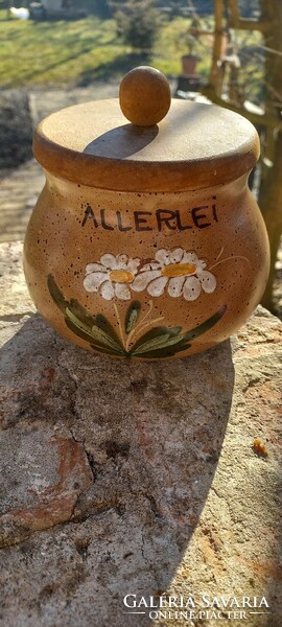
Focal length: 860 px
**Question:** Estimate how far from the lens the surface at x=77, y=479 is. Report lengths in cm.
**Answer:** 44.3 centimeters

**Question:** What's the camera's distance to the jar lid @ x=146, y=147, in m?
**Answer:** 0.440 meters

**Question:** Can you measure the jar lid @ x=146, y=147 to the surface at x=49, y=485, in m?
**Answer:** 0.180 meters

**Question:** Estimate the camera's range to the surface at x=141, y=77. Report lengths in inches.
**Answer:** 18.0 inches

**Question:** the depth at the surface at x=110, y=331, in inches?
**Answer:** 18.2 inches

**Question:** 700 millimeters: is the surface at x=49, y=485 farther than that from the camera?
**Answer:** no

